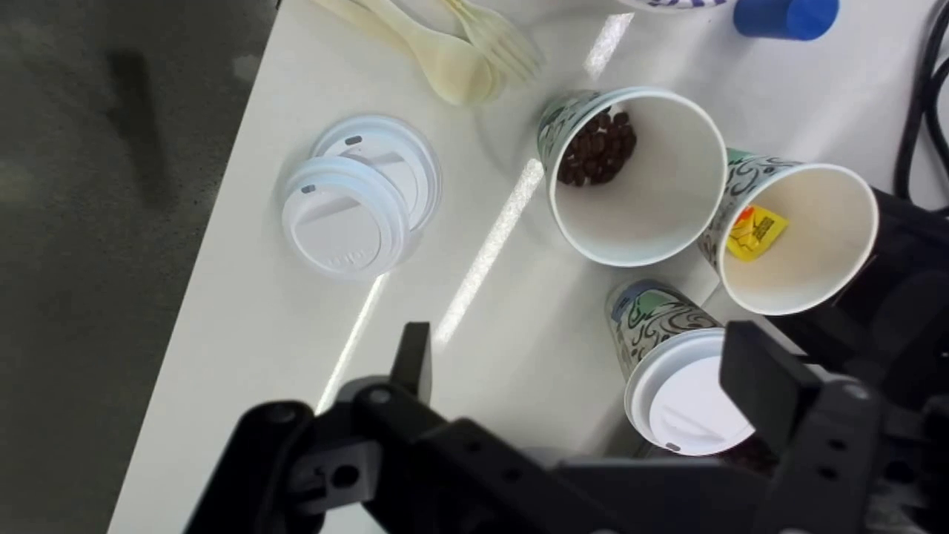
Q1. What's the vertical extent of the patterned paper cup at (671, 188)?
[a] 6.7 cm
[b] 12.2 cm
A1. [b] 12.2 cm

